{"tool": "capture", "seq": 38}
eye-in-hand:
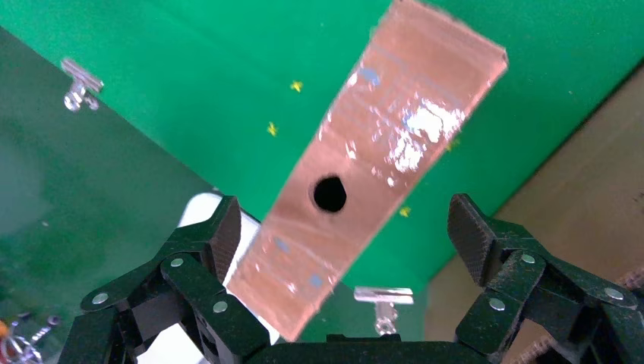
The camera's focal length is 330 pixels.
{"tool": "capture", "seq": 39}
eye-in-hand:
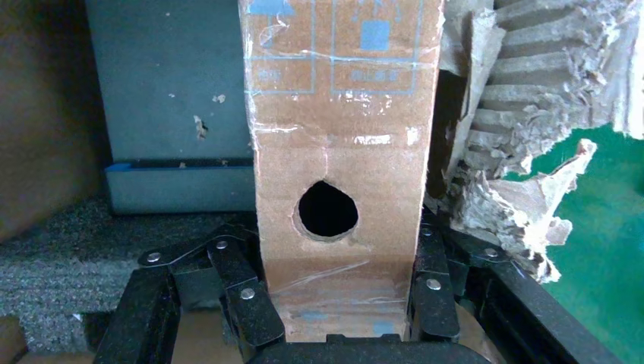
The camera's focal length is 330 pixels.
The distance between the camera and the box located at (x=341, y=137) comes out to 9 cm.
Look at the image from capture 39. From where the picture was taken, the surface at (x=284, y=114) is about 9 cm away.
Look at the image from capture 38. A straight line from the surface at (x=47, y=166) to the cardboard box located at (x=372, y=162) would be 70 cm long.
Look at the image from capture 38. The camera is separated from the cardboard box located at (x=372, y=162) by 15 cm.
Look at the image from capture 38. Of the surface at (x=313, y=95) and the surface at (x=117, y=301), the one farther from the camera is the surface at (x=313, y=95).
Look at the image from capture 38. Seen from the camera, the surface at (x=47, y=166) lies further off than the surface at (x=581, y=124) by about 30 cm.
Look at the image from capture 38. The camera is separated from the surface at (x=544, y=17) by 28 cm.
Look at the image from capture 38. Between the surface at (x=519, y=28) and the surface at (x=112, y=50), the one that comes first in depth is the surface at (x=519, y=28).
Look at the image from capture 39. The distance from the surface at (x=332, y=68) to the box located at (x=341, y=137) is 2 cm.
